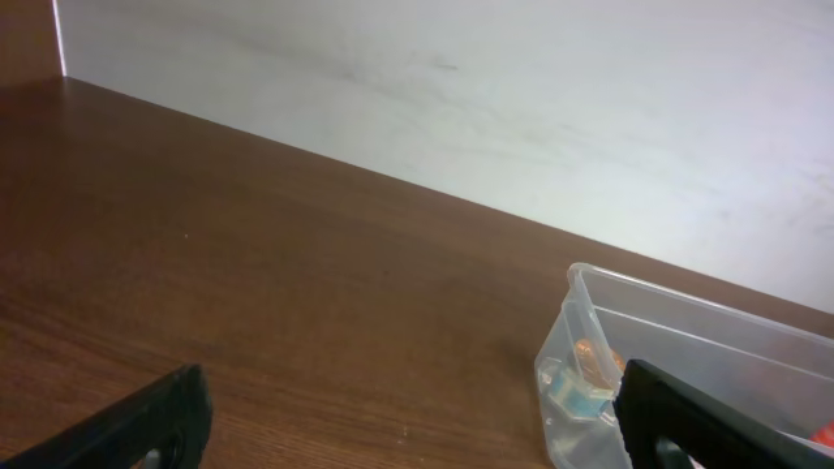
> Estimate depth: the container at column 757, row 362. (Unit: millimetres) A rough figure will do. Leave out the unit.
352
